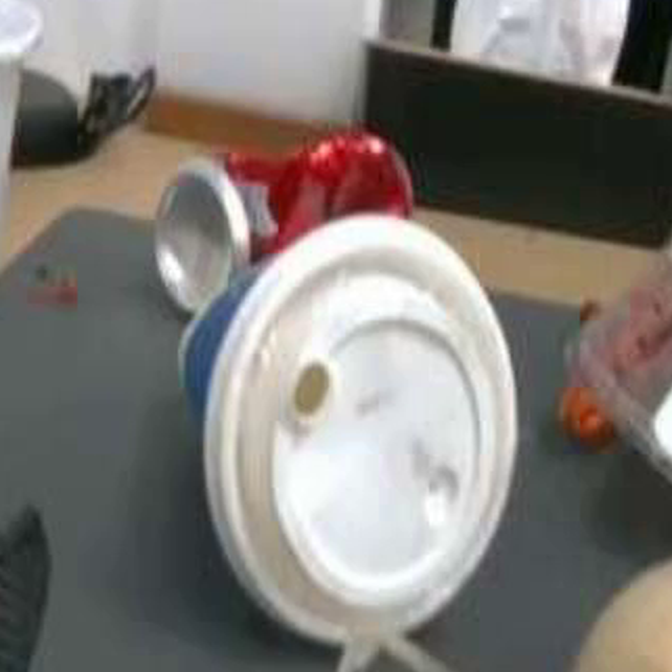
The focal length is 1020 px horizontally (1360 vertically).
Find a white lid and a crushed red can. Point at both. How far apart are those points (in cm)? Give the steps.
White lid: at (361, 411), depth ~ 26.6 cm
Crushed red can: at (243, 208), depth ~ 44.1 cm
Gap across the image ~ 8.5 cm
Depth gap = 44.1 - 26.6 = 17.5 cm
Straight-line distance = sqrt(gap across the image**2 + depth gap**2) = sqrt(8.5**2 + 17.5**2) = 19.5 cm
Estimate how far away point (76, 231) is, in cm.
53.5
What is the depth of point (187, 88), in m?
0.753
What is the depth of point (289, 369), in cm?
25.9
